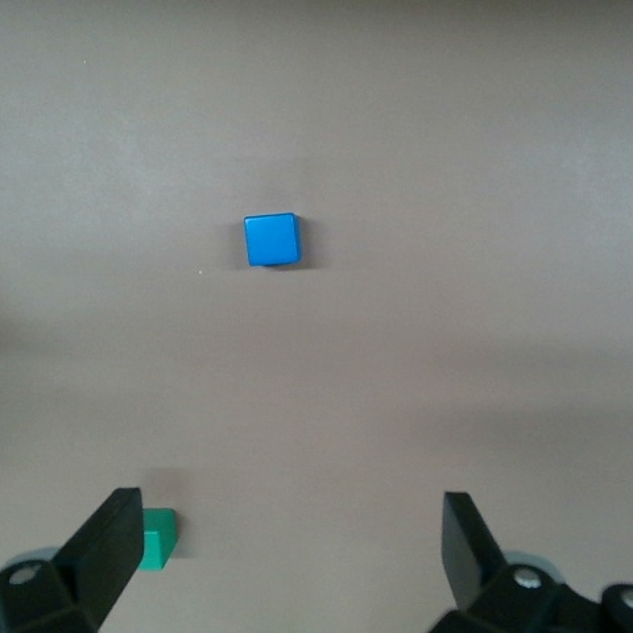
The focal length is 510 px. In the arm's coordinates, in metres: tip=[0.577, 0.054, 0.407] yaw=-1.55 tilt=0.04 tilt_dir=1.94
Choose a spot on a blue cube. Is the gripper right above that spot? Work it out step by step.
Blue cube: pixel (272, 238)
Spot straight below the gripper: (331, 324)
Offset right in the image ≈ -0.057 m
Offset up in the image ≈ 0.095 m
Image right, in the arm's axes = (cos(yaw), sin(yaw)) = (cos(-1.55), sin(-1.55)) = (0.021, -1.000)
Image up, in the arm's axes = (-sin(yaw), cos(yaw)) = (1.000, 0.021)
Move = offset right × image right + offset up × image up = -0.057 × (0.021, -1.000) + 0.095 × (1.000, 0.021) = (0.094, 0.059) m
New position = tip + move = (0.577, 0.054) + (0.094, 0.059) = (0.671, 0.113) m
Distance to move = √(0.094² + 0.059²) = 0.111 m
Lined up (within 0.02 m)? 0.111 ≥ 0.02, so no
